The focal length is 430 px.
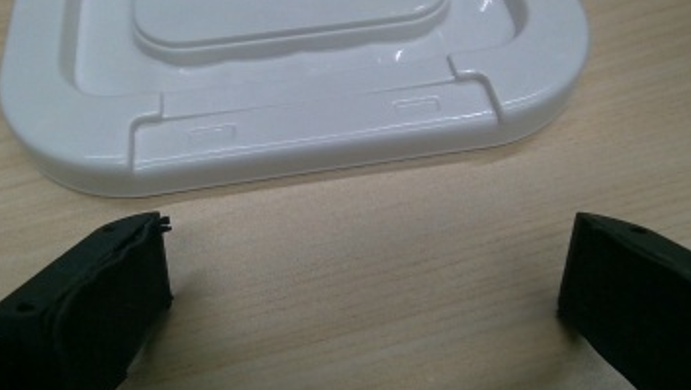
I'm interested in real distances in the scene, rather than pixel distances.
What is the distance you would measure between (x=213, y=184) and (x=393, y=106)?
0.172 feet

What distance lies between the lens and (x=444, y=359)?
0.095 metres

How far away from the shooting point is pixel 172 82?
0.403 feet

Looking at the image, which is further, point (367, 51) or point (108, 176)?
point (367, 51)

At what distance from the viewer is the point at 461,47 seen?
0.131m

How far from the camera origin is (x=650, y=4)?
0.152 metres

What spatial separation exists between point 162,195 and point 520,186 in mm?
97

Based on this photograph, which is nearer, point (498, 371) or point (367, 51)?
point (498, 371)

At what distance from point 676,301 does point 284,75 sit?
4.11 inches

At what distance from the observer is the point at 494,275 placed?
105 mm

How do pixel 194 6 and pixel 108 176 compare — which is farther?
pixel 194 6

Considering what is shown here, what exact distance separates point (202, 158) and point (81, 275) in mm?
50

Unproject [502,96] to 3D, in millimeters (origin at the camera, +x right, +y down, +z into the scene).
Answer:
(41, -26, 115)

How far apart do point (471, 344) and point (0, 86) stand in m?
0.141

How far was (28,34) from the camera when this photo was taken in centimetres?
12.2

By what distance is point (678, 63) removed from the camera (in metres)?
0.140

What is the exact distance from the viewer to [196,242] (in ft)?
0.350

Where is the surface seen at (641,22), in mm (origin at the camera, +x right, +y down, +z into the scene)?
(99, -58, 148)

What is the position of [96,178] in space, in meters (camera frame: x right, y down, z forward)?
(-0.064, -0.004, 0.106)

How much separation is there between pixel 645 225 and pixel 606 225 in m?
0.046

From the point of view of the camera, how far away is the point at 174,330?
0.316 ft
